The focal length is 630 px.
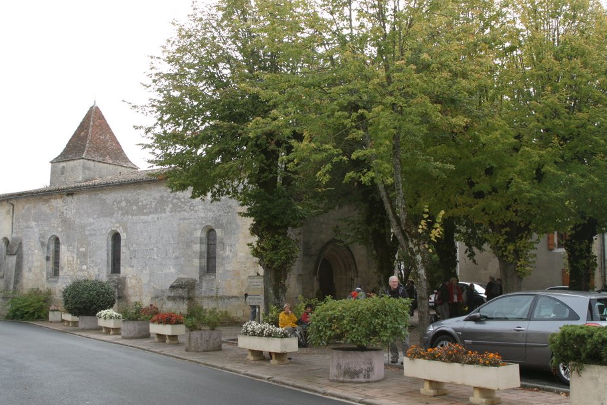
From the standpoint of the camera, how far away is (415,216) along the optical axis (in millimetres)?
19197

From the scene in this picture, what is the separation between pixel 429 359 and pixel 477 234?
43.8ft

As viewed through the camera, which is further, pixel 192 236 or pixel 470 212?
pixel 192 236

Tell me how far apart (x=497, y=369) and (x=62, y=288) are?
2911 cm

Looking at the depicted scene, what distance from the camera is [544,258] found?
3318cm

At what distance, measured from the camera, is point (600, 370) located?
24.4ft

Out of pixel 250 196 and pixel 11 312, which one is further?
pixel 11 312

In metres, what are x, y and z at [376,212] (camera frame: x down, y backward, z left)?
(0.34, -20.64, -2.39)

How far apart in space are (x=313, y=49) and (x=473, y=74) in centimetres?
337

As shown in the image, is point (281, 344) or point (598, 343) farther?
point (281, 344)

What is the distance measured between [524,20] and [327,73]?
22.1 feet

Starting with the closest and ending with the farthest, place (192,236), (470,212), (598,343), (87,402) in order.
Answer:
(598,343)
(87,402)
(470,212)
(192,236)

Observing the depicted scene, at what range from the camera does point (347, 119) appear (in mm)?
12897

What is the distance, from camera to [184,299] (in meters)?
26.1

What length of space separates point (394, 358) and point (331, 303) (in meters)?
2.57

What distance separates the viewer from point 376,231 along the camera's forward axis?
20834mm

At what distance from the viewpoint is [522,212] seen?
654 inches

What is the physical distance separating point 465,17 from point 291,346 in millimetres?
8250

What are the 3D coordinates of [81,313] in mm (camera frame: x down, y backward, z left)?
(4614, -26423, 9268)

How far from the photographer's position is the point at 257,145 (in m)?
17.7

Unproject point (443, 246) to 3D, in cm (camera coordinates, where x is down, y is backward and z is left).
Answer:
(164, -2351, -521)

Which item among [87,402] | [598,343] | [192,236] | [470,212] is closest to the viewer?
[598,343]

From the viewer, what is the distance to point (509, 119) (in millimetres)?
15850
